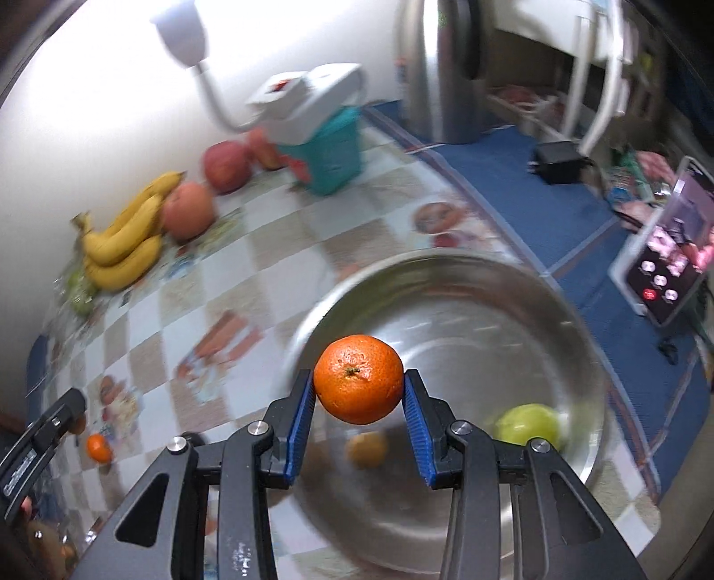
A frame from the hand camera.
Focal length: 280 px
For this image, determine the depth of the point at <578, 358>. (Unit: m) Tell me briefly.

Depth: 0.151 m.

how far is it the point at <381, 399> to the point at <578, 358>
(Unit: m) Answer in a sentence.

It's about 0.164 m.

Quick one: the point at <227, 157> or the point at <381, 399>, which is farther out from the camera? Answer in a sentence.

The point at <227, 157> is the more distant one.

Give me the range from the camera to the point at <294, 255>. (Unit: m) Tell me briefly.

Roughly 0.256 m from the viewpoint.

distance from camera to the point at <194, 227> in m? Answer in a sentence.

I'd say 0.284 m.

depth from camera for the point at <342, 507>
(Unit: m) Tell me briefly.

0.147 m, roughly.

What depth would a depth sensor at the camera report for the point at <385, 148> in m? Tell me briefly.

Maybe 0.317 m.

